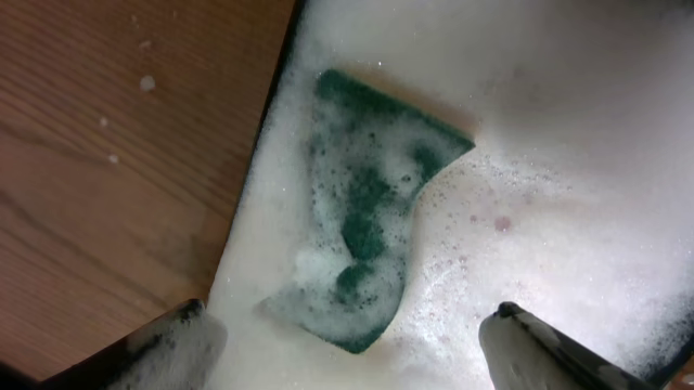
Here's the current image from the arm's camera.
Using the camera on my hand, how far up or down is the foamy sponge near (382,146) from where I point, in cm? No need to be exact.
up: 2 centimetres

need to line the fingers up with the foamy sponge near (382,146), which way, left or right?
right

how far do the fingers have to go forward to get to the foamy sponge near (382,146)
[cm] No need to be exact.
8 centimetres

